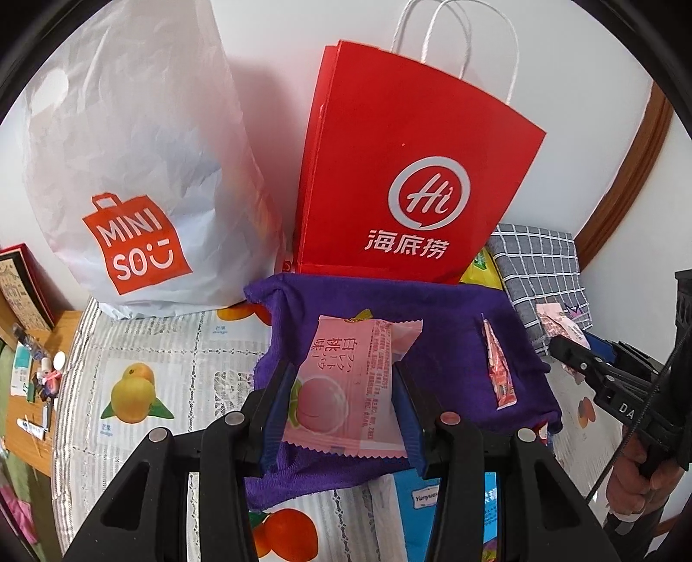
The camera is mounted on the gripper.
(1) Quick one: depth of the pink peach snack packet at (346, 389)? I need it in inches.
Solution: Approx. 4.1 inches
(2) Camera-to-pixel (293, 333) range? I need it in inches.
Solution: Approx. 10.2 inches
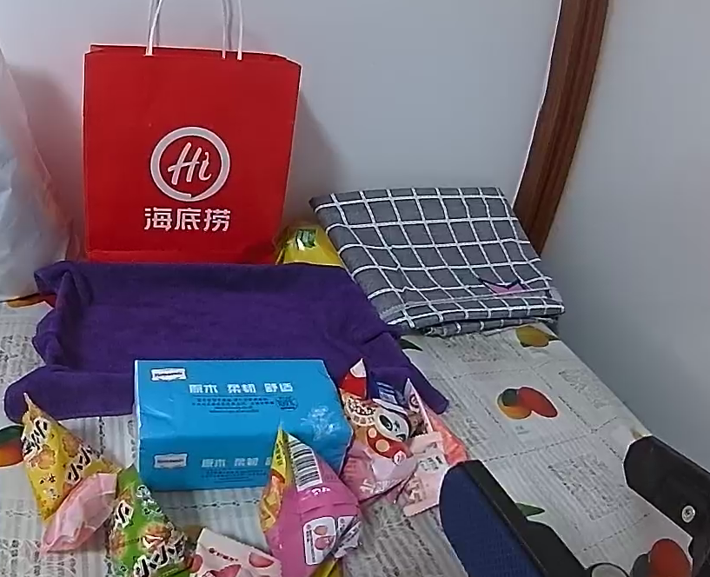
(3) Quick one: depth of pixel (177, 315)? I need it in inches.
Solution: Approx. 21.3 inches
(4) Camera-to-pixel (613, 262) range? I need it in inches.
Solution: Approx. 30.2 inches
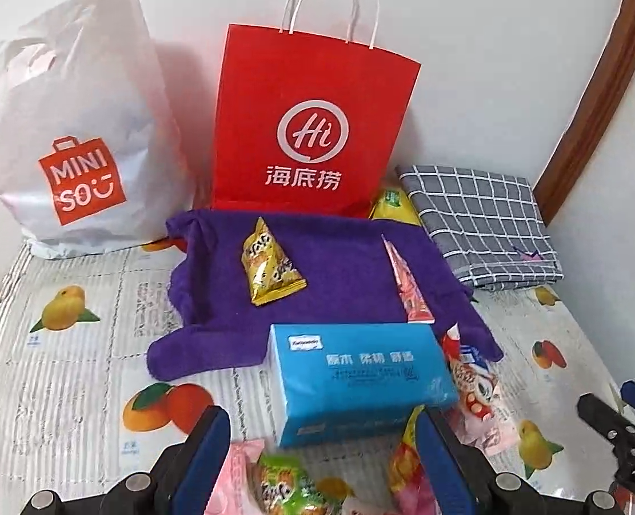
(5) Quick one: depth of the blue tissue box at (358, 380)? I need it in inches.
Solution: Approx. 10.0 inches
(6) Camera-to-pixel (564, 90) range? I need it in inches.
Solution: Approx. 20.7 inches
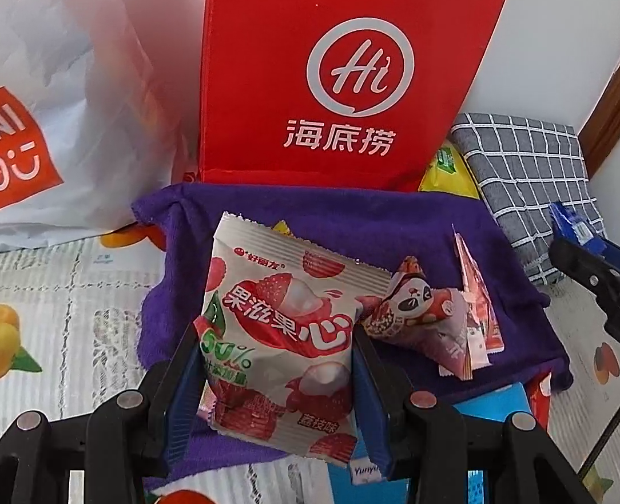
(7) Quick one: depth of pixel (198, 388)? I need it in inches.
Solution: Approx. 3.8 inches
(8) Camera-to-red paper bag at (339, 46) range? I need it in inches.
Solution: Approx. 8.3 inches
